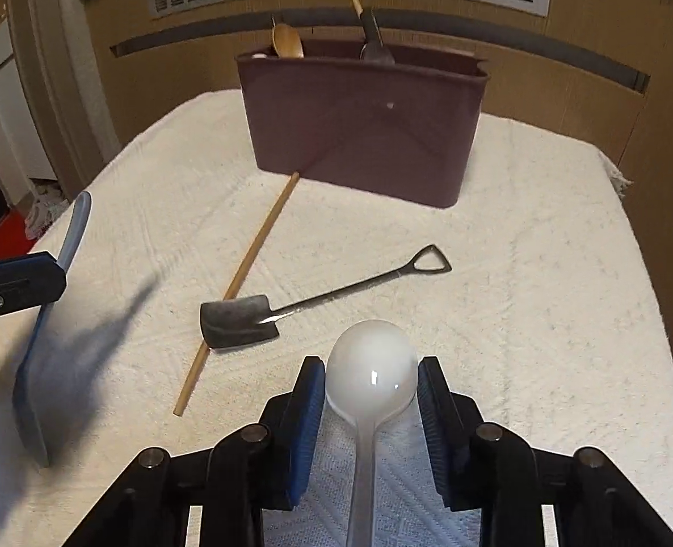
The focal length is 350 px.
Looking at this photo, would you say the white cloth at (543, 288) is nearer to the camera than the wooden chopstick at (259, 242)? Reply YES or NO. YES.
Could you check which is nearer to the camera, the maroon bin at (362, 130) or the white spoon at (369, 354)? white spoon
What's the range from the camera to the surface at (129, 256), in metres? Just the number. 0.234
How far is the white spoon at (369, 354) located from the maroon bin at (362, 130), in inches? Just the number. 6.8
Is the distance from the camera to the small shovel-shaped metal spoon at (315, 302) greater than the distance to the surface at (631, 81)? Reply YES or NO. NO.
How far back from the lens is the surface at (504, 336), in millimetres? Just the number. 175
